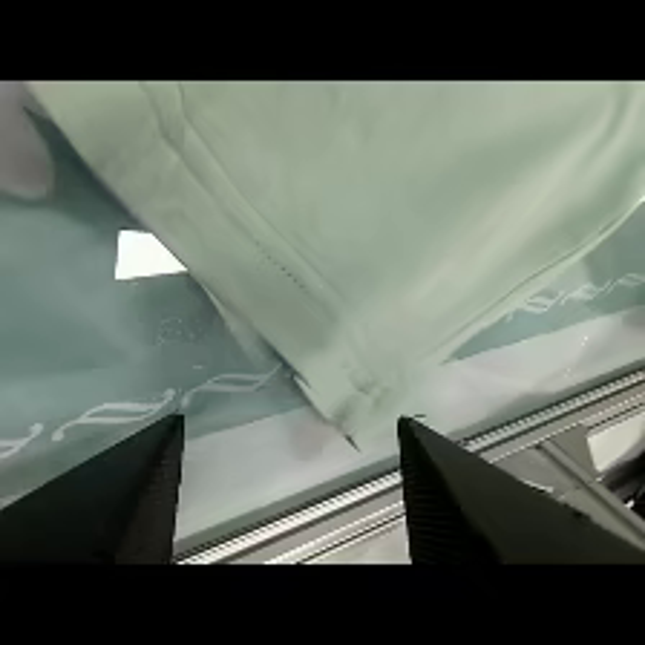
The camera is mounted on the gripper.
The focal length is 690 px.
How far from the spot at pixel [76, 257] is the spot at pixel [568, 254], in millimeters?
199 mm

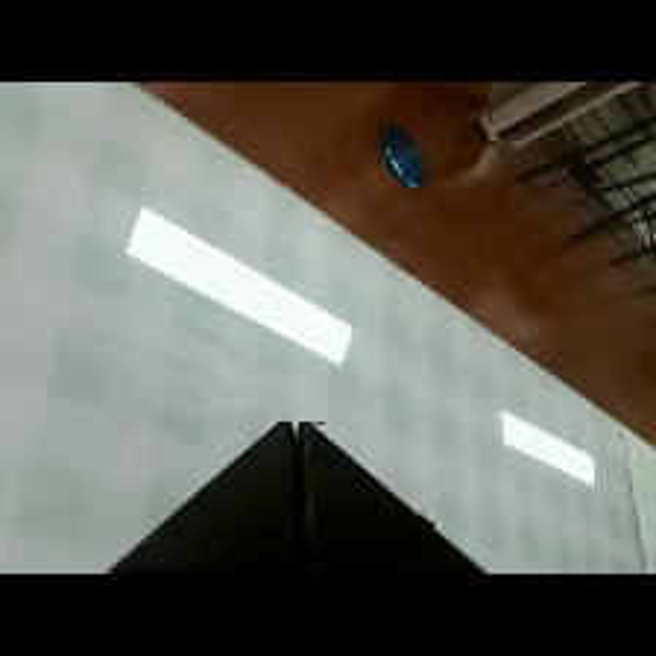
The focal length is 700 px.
How far from the spot at pixel [461, 355] is the spot at pixel [546, 238], in millimeters?
2740 mm

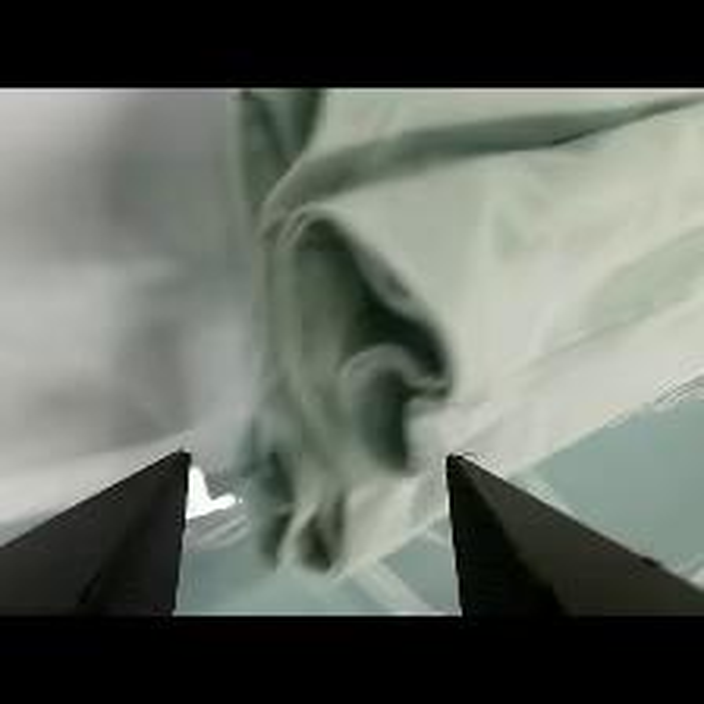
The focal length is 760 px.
How far from the spot at pixel [146, 425] is the spot at pixel [218, 111], in millimeters?
70 mm

